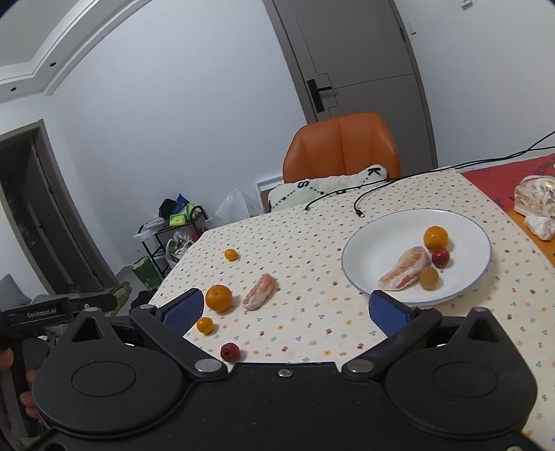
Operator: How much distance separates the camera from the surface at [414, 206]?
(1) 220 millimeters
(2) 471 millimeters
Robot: 2
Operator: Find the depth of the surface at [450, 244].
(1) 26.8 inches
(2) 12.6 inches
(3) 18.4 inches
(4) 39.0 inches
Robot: 2
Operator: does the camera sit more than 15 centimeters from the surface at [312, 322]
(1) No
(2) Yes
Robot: 2
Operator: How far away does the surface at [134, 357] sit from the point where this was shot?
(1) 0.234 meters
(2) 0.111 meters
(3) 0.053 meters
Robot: 3
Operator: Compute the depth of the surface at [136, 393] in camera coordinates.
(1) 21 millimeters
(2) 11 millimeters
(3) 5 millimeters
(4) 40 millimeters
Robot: 4
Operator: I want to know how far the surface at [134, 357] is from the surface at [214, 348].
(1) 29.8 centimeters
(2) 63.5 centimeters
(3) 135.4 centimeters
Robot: 1
